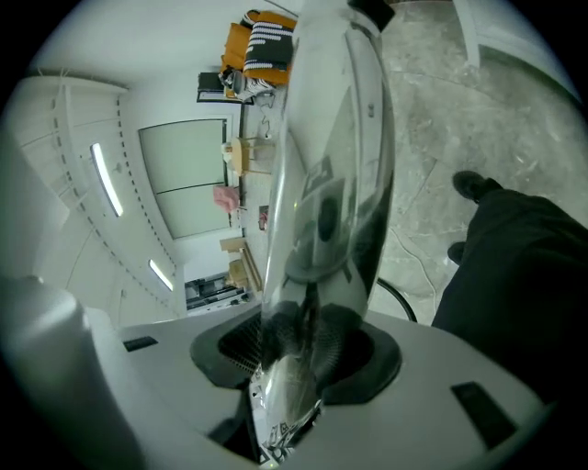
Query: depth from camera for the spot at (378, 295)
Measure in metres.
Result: 0.851m
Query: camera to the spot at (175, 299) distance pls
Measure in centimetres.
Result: 321.4cm
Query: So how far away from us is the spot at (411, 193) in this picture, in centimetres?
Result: 56.4cm
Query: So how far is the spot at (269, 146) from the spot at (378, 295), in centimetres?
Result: 219.5cm
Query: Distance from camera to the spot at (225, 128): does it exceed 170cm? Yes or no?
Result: yes
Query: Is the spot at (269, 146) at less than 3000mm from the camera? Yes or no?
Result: yes
